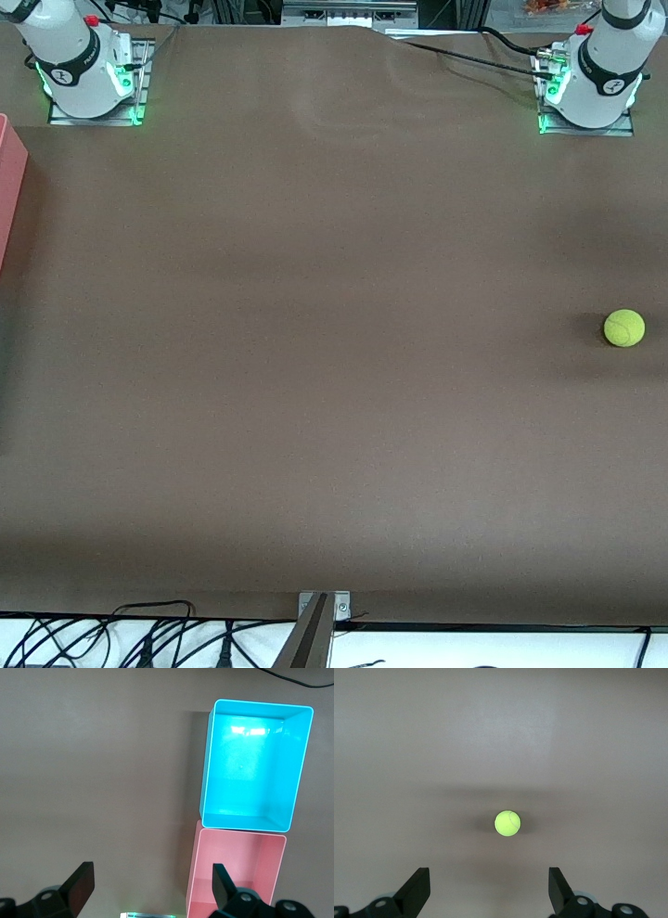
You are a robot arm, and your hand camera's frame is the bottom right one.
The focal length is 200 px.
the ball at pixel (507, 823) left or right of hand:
right
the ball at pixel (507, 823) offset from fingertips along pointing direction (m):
0.30
